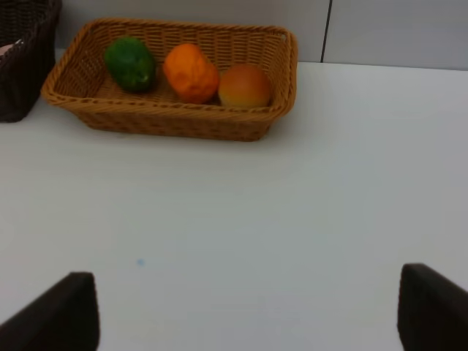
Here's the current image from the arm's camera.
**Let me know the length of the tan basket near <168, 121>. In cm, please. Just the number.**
27.5

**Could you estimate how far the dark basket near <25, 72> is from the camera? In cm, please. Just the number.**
51.6

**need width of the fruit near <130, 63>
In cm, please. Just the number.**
5.7

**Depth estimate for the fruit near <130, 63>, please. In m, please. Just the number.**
0.533

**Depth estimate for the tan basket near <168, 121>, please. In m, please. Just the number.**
0.482

